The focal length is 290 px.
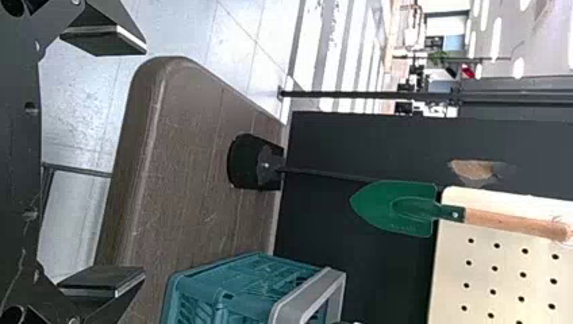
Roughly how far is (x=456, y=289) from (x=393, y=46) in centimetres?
525.1

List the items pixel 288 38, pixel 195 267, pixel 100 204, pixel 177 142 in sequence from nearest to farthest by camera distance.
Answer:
pixel 177 142 < pixel 195 267 < pixel 100 204 < pixel 288 38

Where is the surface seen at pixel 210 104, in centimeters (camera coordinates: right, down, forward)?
(-9.1, -6.7, 34.9)

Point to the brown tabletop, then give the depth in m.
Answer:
(183, 168), 0.319 m

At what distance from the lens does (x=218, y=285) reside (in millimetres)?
308

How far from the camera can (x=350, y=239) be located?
1.603 feet

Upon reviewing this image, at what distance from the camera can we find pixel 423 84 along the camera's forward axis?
492.8 cm

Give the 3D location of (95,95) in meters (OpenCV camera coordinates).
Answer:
(-0.595, -0.205, 0.900)

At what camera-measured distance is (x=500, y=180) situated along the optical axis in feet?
1.37

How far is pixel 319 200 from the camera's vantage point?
0.52 meters

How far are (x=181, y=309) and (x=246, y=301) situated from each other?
8.0 cm

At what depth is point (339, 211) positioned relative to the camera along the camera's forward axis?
19.80 inches

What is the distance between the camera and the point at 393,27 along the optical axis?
4748 mm

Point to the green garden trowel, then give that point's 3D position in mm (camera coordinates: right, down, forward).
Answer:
(397,207), at (130, 54, 341)

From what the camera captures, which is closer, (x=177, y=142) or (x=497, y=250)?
(x=177, y=142)

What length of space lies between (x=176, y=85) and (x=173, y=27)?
989 millimetres

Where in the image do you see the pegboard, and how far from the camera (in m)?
(447, 269), 0.391 m

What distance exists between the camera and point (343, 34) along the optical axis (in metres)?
3.04

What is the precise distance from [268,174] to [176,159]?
0.656 ft

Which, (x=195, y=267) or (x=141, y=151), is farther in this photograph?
(x=195, y=267)
